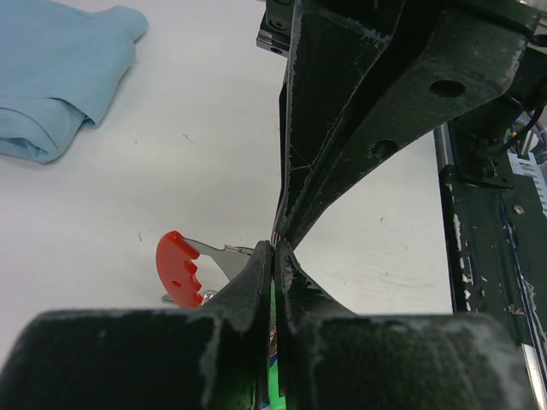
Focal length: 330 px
Query: The light-blue cloth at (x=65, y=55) — left of the gripper or not?
Result: Yes
Query: Estimate the distance from the camera to the light-blue cloth. Answer in a sentence.
Result: From where the picture was taken, the light-blue cloth is about 38.1 cm away.
